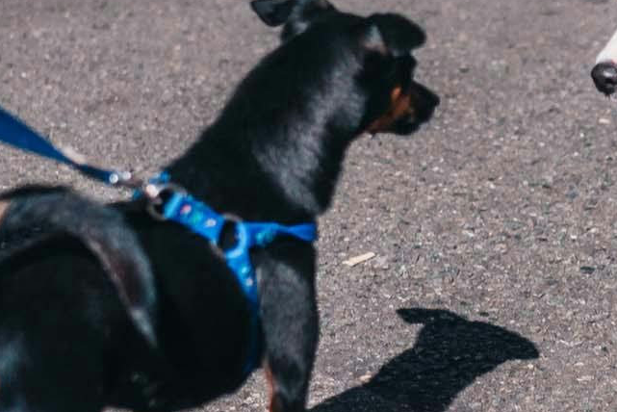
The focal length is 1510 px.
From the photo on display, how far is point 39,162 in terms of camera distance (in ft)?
14.7

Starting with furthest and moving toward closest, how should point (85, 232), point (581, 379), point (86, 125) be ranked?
point (86, 125), point (581, 379), point (85, 232)

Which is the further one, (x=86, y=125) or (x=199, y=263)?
(x=86, y=125)

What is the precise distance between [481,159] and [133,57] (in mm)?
1456

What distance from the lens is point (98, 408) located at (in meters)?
2.19

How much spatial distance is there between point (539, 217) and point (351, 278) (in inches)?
22.8

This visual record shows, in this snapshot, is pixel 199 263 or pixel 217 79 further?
pixel 217 79

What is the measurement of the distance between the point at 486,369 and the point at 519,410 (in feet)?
0.60

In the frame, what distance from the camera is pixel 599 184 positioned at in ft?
13.7

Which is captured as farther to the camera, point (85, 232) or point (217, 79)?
point (217, 79)

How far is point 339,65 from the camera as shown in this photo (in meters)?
2.54

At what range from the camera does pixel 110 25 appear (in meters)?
5.53

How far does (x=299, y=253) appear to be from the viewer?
247 cm

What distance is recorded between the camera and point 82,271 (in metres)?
2.23

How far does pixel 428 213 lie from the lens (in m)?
4.07

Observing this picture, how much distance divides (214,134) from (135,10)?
3211 mm

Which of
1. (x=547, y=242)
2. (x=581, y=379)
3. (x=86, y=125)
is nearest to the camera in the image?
(x=581, y=379)

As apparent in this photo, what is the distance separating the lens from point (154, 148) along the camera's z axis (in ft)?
15.0

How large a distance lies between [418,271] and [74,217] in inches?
65.4

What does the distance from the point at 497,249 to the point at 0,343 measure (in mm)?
1941

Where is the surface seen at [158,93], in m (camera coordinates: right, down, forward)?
(-0.48, -0.36, 4.94)

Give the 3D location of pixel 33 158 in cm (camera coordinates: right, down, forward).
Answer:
(-81, -14, 452)

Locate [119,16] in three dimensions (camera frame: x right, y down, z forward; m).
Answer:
(-0.69, -0.70, 5.61)
